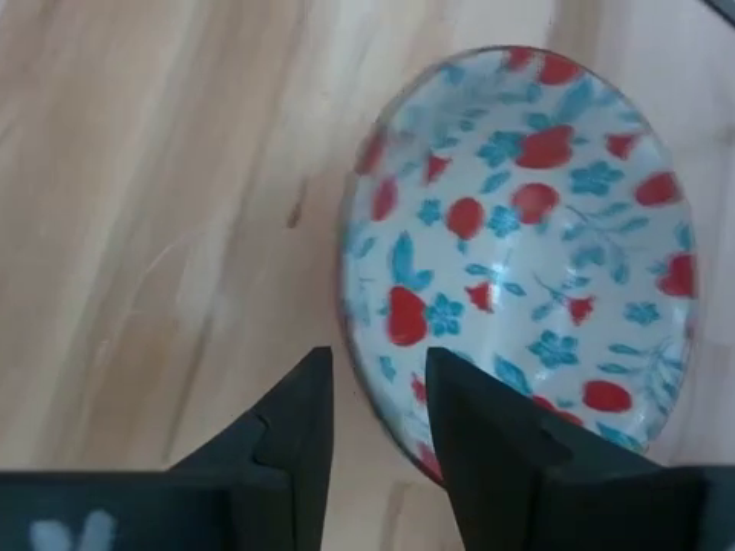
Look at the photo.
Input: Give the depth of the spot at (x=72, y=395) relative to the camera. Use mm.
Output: 128 millimetres
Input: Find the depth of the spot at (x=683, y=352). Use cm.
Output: 15.5 centimetres
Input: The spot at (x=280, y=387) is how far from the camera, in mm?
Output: 83 millimetres
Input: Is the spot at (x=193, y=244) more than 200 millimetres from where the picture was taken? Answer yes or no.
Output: no
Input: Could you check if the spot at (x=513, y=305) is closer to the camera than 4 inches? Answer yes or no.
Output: no
